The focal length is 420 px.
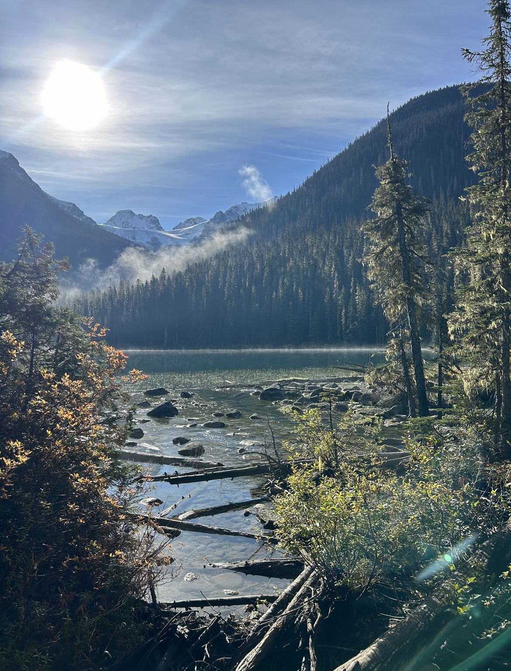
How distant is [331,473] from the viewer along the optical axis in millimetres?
11570

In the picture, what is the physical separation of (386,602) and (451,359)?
735 inches

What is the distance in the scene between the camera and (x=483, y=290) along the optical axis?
1324 cm

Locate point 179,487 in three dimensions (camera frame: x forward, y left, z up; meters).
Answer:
(14.77, 2.65, -5.29)

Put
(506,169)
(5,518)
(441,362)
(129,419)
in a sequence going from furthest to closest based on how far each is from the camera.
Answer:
(441,362), (506,169), (129,419), (5,518)

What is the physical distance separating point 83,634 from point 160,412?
78.6ft

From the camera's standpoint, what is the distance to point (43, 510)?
6.05m

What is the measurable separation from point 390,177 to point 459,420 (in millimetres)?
13075

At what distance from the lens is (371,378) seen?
23.3 meters

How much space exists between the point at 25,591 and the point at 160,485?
954 cm

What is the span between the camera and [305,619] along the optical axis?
602 centimetres

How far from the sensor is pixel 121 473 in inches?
327

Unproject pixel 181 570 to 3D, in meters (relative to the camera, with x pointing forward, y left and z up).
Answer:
(9.23, 1.62, -5.11)

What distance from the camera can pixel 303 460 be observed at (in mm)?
13242

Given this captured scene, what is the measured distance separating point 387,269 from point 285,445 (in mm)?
14114

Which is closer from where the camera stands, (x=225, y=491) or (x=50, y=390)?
(x=50, y=390)

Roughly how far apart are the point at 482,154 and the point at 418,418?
8988 millimetres

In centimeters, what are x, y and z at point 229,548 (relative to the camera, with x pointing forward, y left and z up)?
(1026, 62, -515)

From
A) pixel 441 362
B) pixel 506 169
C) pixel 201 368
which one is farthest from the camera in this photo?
pixel 201 368

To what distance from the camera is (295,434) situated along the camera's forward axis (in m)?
20.9

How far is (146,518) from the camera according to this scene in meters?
9.09

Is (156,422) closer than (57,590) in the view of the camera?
No

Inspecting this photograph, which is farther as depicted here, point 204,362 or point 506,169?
point 204,362
